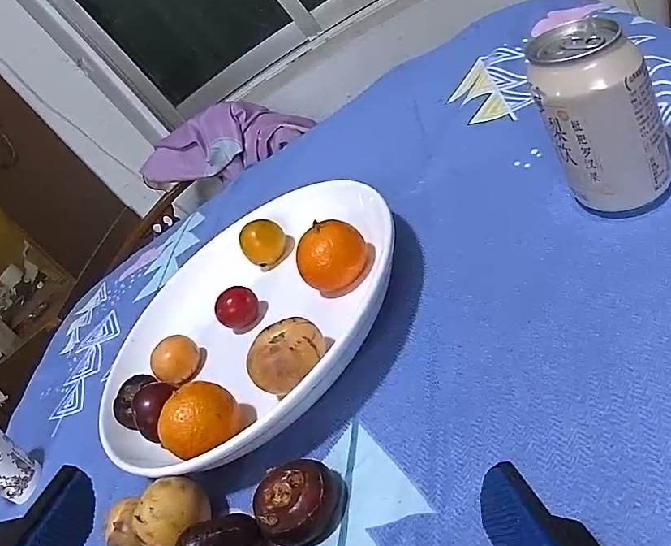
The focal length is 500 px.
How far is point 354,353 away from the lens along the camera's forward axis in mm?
257

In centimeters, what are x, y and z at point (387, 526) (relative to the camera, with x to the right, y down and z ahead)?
(2.4, 10.6, 19.2)

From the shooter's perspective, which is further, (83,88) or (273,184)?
(83,88)

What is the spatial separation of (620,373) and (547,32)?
175mm

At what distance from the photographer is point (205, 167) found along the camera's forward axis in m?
1.198

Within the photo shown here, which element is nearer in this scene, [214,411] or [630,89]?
[630,89]

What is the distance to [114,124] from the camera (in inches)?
55.74

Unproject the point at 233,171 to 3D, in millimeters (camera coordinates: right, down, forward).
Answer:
(-241, -246, 1169)

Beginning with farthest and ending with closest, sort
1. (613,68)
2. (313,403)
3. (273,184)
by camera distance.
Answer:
(273,184) → (313,403) → (613,68)

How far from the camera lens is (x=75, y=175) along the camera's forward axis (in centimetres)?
140.1

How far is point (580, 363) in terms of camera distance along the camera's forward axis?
0.195 meters

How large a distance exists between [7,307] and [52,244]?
44.9cm

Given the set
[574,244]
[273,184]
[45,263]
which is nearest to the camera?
[574,244]

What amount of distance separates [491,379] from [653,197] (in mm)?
132

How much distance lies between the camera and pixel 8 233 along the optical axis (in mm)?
1165

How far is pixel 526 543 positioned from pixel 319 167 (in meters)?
0.457

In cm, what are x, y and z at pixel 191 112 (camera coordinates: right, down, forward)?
(-46.0, -53.9, 154.6)

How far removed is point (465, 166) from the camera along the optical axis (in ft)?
1.172

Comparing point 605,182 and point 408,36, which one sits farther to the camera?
point 408,36

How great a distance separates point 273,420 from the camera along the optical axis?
0.750 feet

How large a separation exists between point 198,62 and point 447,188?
137.2cm

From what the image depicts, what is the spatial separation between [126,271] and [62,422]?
26.2cm

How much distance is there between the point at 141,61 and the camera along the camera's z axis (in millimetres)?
1450
